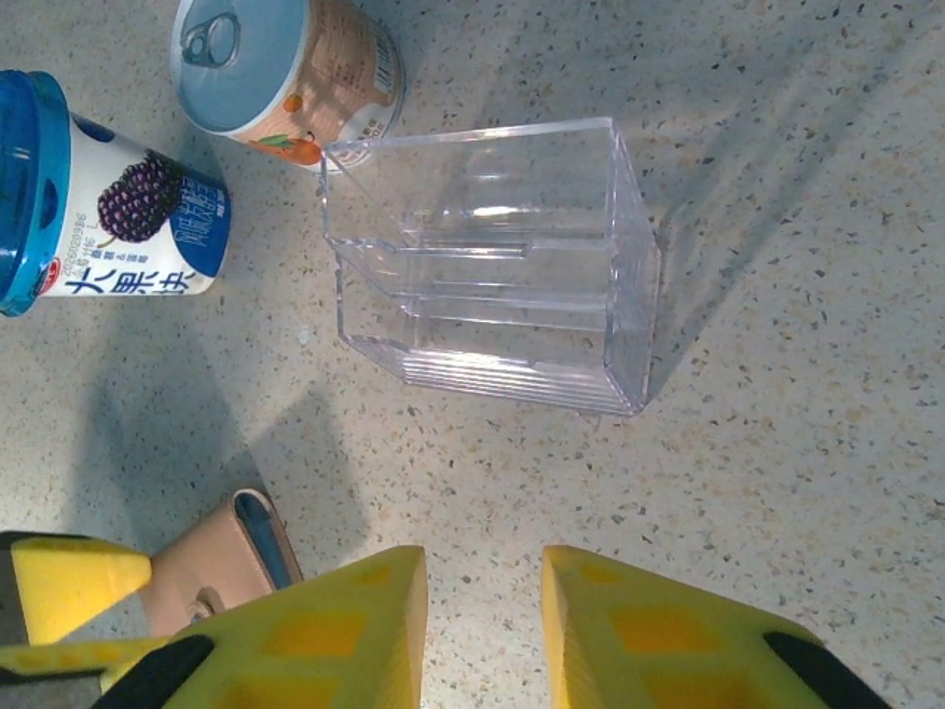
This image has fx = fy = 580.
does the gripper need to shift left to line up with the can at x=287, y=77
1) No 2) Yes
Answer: 2)
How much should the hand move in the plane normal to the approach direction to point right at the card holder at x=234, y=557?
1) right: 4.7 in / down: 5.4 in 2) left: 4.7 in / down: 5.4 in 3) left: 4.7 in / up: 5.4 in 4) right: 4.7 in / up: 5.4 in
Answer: 2)
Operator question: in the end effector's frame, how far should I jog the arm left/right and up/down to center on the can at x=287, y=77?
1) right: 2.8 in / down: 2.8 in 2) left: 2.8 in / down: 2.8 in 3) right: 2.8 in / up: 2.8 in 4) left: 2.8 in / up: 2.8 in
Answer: 4)
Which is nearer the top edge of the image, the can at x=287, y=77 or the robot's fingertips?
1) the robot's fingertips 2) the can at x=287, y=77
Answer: 2)
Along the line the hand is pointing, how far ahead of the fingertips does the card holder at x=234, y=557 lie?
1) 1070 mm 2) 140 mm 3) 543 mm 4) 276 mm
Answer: 2)
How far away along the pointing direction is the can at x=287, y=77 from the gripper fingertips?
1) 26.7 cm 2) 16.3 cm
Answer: 2)
